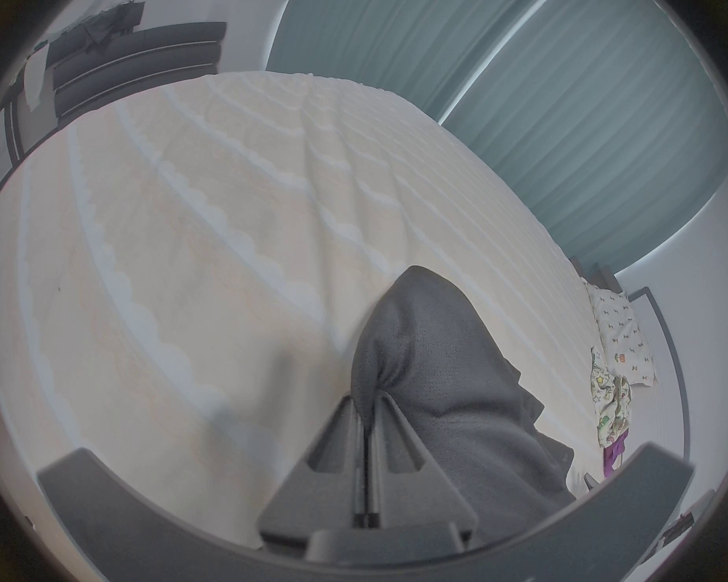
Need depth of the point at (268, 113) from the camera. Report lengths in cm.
20.3 centimeters

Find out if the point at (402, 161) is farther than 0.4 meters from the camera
no

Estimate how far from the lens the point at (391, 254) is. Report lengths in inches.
6.9 inches

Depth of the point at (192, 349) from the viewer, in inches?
3.3 inches

